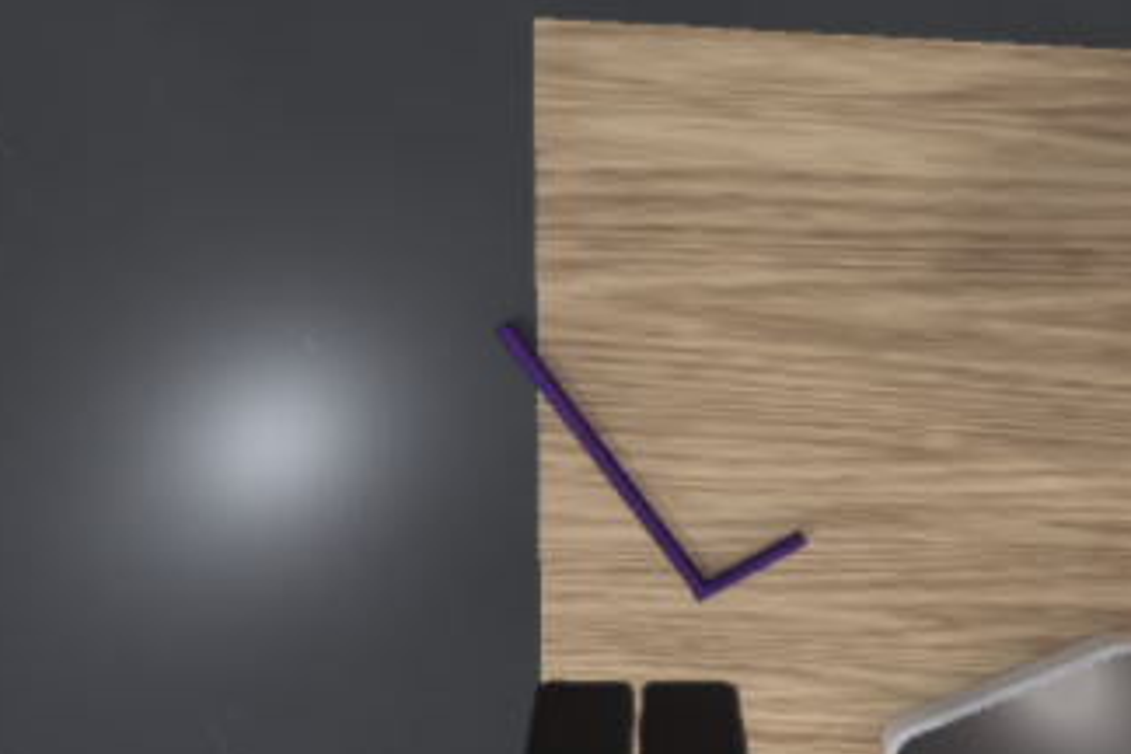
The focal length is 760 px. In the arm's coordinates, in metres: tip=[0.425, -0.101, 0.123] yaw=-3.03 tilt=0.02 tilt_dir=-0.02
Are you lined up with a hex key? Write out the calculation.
Hex key: pixel (630, 486)
Spot straight below the gripper: (646, 447)
Gap right in the image ≈ -0.004 m
Gap up in the image ≈ -0.009 m
Image right, in the arm's axes = (cos(yaw), sin(yaw)) = (cos(-3.03), sin(-3.03)) = (-0.994, -0.111)
Image up, in the arm's axes = (-sin(yaw), cos(yaw)) = (0.111, -0.994)
Move = gap right × image right + gap up × image up = -0.004 × (-0.994, -0.111) + (-0.009) × (0.111, -0.994) = (0.003, 0.009) m
New position = tip + move = (0.425, -0.101) + (0.003, 0.009) = (0.428, -0.092) m
Length of the move = √(0.003² + 0.009²) = 0.009 m
Lined up (within 0.02 m)? 0.009 < 0.02, so yes
